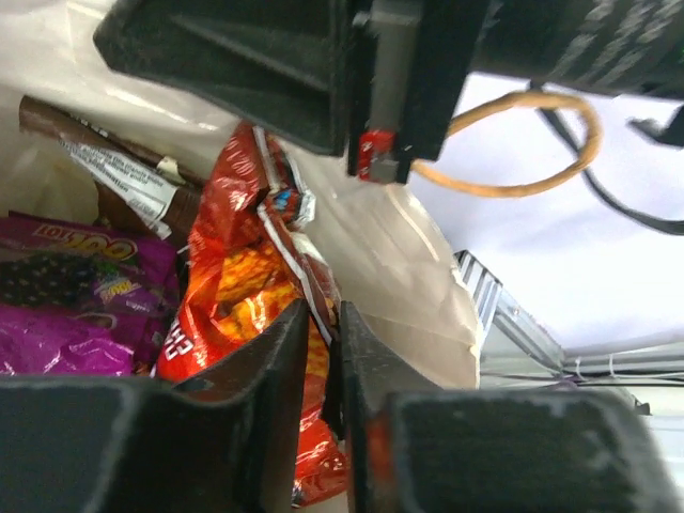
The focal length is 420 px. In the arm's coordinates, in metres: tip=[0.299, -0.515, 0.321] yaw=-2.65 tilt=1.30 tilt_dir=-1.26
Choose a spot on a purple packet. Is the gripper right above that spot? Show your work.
Purple packet: pixel (75, 310)
Where the gripper would land: (331, 317)
Gap right in the image ≈ -0.086 m
Gap up in the image ≈ 0.026 m
Image right, in the arm's axes = (cos(yaw), sin(yaw)) = (cos(-2.65), sin(-2.65)) = (-0.882, -0.472)
Image up, in the arm's axes = (-sin(yaw), cos(yaw)) = (0.472, -0.882)
Move = gap right * image right + gap up * image up = -0.086 * (-0.882, -0.472) + 0.026 * (0.472, -0.882) = (0.088, 0.018) m
Target = tip + move = (0.299, -0.515) + (0.088, 0.018) = (0.387, -0.497) m
Length of the move = sqrt(0.088^2 + 0.018^2) = 0.090 m
Lined up (within 0.02 m)? 0.090 >= 0.02, so no
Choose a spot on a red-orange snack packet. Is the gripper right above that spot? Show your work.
Red-orange snack packet: pixel (230, 289)
Where the gripper would land: (331, 317)
Gap right in the image ≈ -0.030 m
Gap up in the image ≈ 0.015 m
Image right, in the arm's axes = (cos(yaw), sin(yaw)) = (cos(-2.65), sin(-2.65)) = (-0.882, -0.472)
Image up, in the arm's axes = (-sin(yaw), cos(yaw)) = (0.472, -0.882)
Move = gap right * image right + gap up * image up = -0.030 * (-0.882, -0.472) + 0.015 * (0.472, -0.882) = (0.034, 0.001) m
Target = tip + move = (0.299, -0.515) + (0.034, 0.001) = (0.333, -0.514) m
Length of the move = sqrt(0.034^2 + 0.001^2) = 0.034 m
Lined up (within 0.02 m)? 0.034 >= 0.02, so no
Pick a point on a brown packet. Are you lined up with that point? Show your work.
Brown packet: pixel (117, 171)
Where the gripper would land: (331, 317)
Gap right in the image ≈ -0.080 m
Gap up in the image ≈ 0.079 m
Image right, in the arm's axes = (cos(yaw), sin(yaw)) = (cos(-2.65), sin(-2.65)) = (-0.882, -0.472)
Image up, in the arm's axes = (-sin(yaw), cos(yaw)) = (0.472, -0.882)
Move = gap right * image right + gap up * image up = -0.080 * (-0.882, -0.472) + 0.079 * (0.472, -0.882) = (0.108, -0.032) m
Target = tip + move = (0.299, -0.515) + (0.108, -0.032) = (0.407, -0.547) m
Length of the move = sqrt(0.108^2 + (-0.032)^2) = 0.113 m
Lined up (within 0.02 m)? 0.113 >= 0.02, so no
